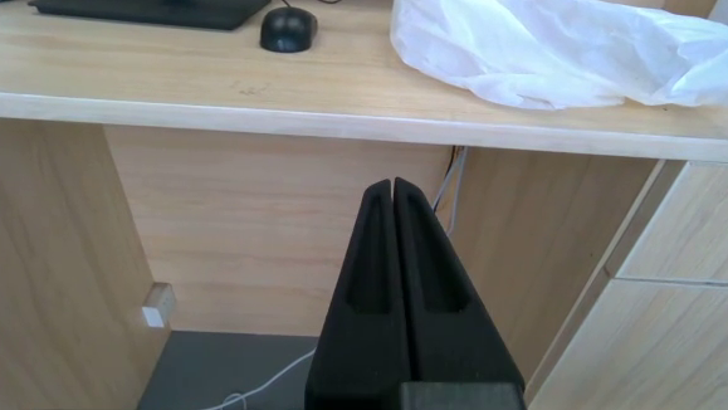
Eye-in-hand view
Along the camera's viewing axis, how much farther is pixel 513,269 than pixel 464,74 (cm)? Leave out the unit.
24.7

Which one is less deep in the scene, pixel 37,240 or pixel 126,273?
pixel 37,240

Pixel 511,126 is how far from the camera (cm)? Leave out the unit.
30.2

Not the pixel distance, the real one: how far is pixel 126,273 from pixel 511,126 (cm)? Leave out the unit.
91.3

Depth reading at pixel 508,260 (cm)? Leave out the unit.
59.8

